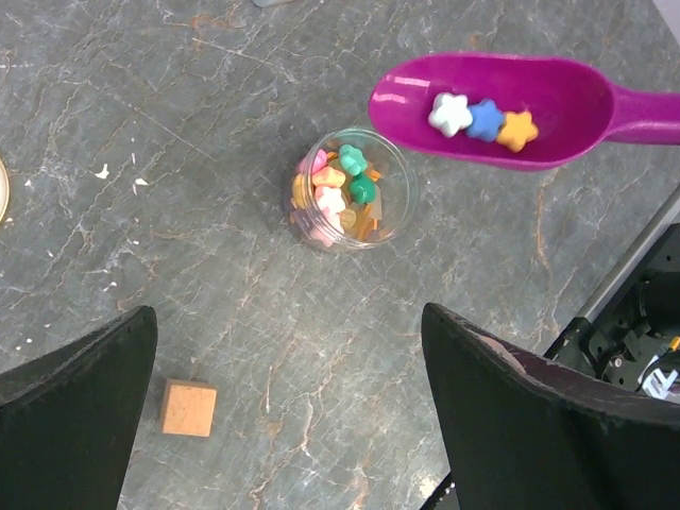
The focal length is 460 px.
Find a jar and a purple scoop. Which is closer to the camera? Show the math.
Jar: pixel (371, 220), depth ≈ 35.7 cm
Purple scoop: pixel (584, 108), depth ≈ 23.7 cm
Depths: 23.7 < 35.7
Closer: purple scoop
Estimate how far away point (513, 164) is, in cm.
23.9
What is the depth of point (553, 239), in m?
0.437
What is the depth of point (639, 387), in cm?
45.2
